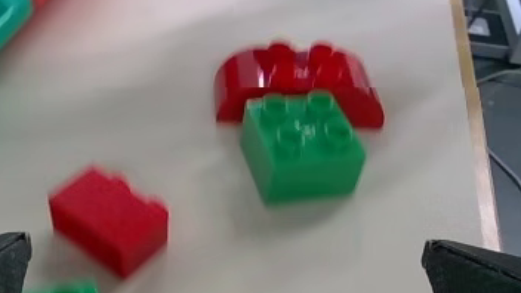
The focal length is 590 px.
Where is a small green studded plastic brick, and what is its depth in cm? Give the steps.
Pixel: (302, 150)
Endpoints: (245, 152), (357, 138)
Span in the image = √((357 - 245)² + (152 - 138)²) = 113 px
Actual span ≈ 3.9 cm
Depth = focal length × actual span / span in the image = 590 × 3.9 / 113 = 20.4 cm
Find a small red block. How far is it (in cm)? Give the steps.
Pixel: (119, 225)
Endpoints: (64, 186), (156, 251)
Span in the image = √((156 - 64)² + (251 - 186)²) = 113 px
Actual span ≈ 3.6 cm
Depth = focal length × actual span / span in the image = 590 × 3.6 / 113 = 18.8 cm
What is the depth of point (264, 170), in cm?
19.8
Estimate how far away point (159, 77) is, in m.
0.245
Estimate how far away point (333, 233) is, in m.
0.190
